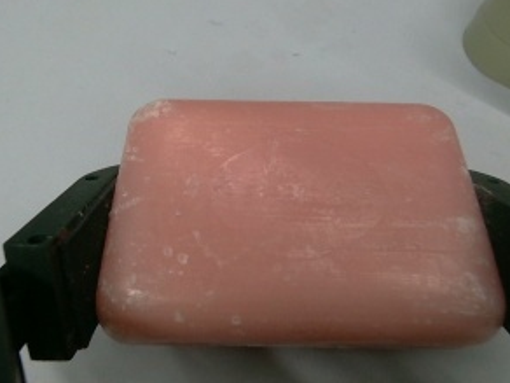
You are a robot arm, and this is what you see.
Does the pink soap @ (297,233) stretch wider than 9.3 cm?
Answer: No.
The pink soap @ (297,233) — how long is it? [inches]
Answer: The maximum extent of the pink soap @ (297,233) is roughly 2.8 in.
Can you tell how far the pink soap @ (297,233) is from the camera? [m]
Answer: From the viewpoint of this photo, the pink soap @ (297,233) is 0.069 m away.
